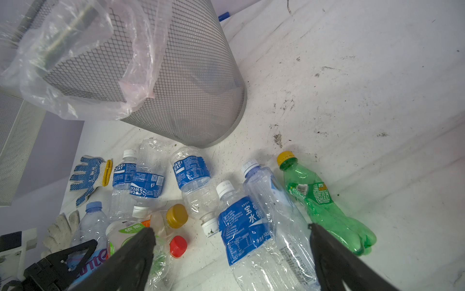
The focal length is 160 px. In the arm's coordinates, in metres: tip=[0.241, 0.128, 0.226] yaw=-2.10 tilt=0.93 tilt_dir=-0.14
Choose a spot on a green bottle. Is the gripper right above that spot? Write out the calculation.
Green bottle: pixel (306, 186)
Where the gripper would land: (280, 218)
Offset right in the picture ≈ 0.040 m
Offset up in the picture ≈ 0.039 m
Picture right, in the arm's axes = (cos(yaw), sin(yaw)) = (cos(-2.10), sin(-2.10)) = (-0.505, -0.863)
Picture up, in the arm's axes = (-sin(yaw), cos(yaw)) = (0.863, -0.505)
Move = offset right × picture right + offset up × picture up = 0.040 × (-0.505, -0.863) + 0.039 × (0.863, -0.505) = (0.013, -0.054) m
New position = tip + move = (0.241, 0.128) + (0.013, -0.054) = (0.254, 0.074) m
Length of the move = √(0.013² + (-0.054)²) = 0.056 m
Lined up (within 0.02 m)? 0.056 ≥ 0.02, so no
